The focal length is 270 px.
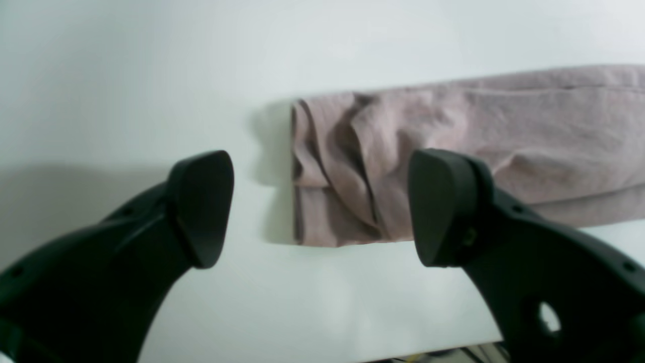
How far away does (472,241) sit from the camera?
7.5 cm

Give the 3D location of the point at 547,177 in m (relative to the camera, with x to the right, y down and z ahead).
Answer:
(0.171, -0.006, 0.212)

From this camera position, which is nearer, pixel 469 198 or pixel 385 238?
pixel 469 198

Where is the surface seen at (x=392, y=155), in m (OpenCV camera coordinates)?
(0.046, -0.021, 0.196)

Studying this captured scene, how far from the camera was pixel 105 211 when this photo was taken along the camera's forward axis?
0.180 metres

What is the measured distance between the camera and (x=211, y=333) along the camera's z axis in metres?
0.187

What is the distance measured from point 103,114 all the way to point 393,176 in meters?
0.200

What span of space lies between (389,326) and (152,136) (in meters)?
0.213

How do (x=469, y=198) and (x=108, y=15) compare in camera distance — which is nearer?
(x=469, y=198)

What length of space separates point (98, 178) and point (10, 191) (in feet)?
0.179

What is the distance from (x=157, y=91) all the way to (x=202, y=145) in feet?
0.154

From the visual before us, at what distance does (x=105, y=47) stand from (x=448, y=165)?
0.226 metres

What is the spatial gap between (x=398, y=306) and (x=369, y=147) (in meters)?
0.118

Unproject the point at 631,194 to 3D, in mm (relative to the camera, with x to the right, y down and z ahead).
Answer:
(254, 9, 224)

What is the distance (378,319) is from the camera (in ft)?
0.654

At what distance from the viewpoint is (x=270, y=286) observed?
0.191 metres

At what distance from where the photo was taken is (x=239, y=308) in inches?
7.43

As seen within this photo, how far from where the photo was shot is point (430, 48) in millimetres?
203

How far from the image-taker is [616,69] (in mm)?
217

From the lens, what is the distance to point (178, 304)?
0.185 meters
